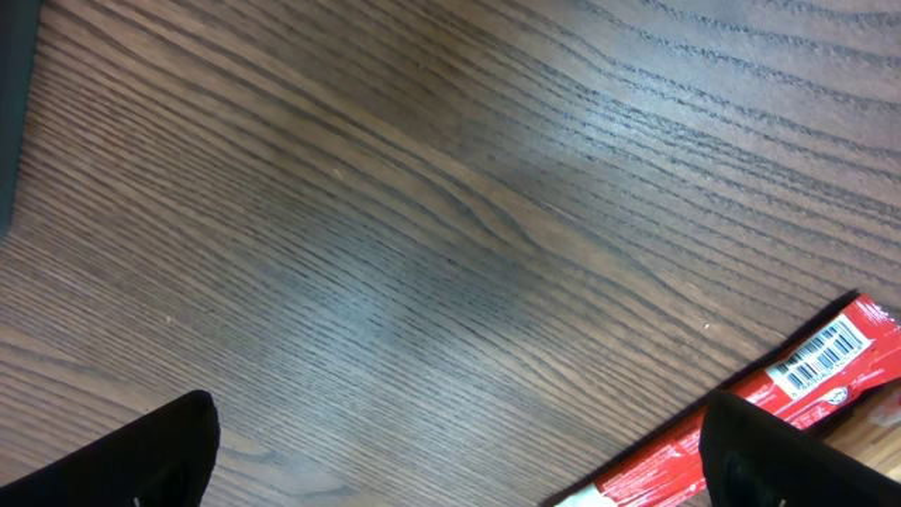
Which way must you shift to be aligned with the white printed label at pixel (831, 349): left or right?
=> In this image, the white printed label at pixel (831, 349) sits on the gripper's right.
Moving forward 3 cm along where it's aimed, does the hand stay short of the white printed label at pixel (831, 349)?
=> Yep
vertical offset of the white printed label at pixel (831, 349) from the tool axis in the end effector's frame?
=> The up/down move of the end effector in its own frame that lines it up with the white printed label at pixel (831, 349) is 3.1 cm down.
